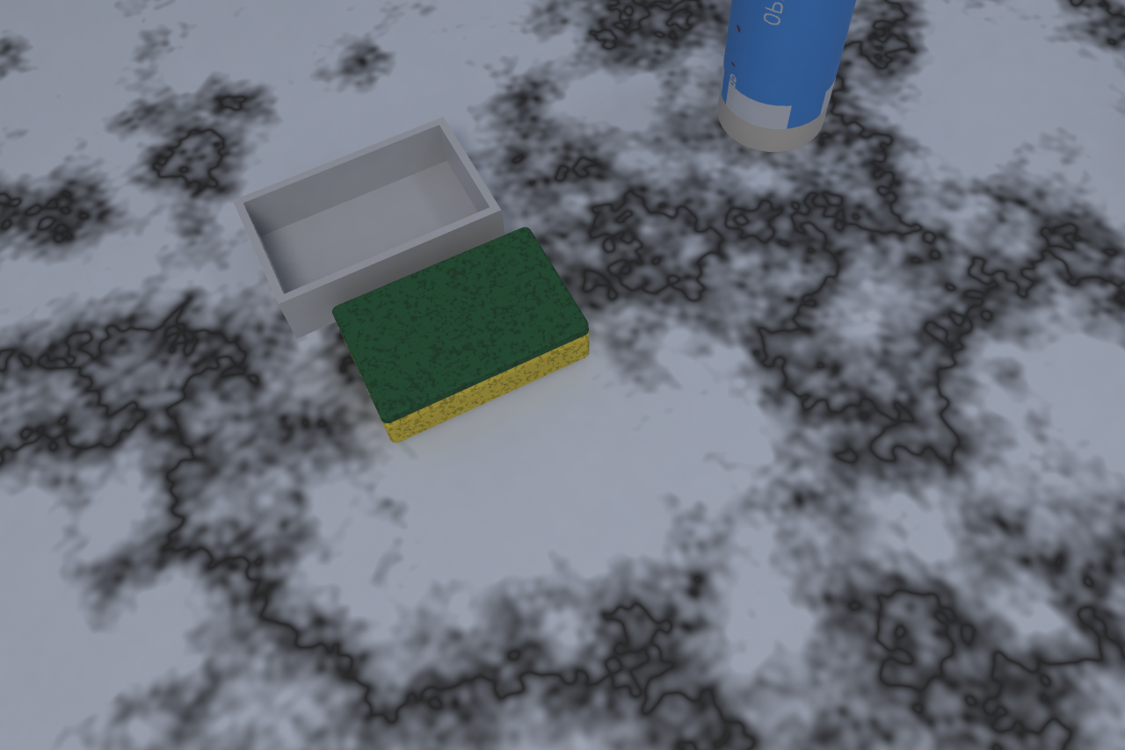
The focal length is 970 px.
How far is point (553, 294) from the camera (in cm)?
39.0
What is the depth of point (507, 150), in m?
0.461
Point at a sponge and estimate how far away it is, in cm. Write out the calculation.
Position in the image: (462, 333)
Edge pixels: (361, 377), (564, 284)
Size in the image = sqrt((564 - 361)^2 + (377 - 284)^2) = 223 px
True size ≈ 8.8 cm
Depth = focal length * true size / size in the image = 970 * 8.8 / 223 = 38.3 cm
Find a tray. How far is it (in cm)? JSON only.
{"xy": [367, 221], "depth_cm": 44.0}
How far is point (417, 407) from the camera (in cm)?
37.0
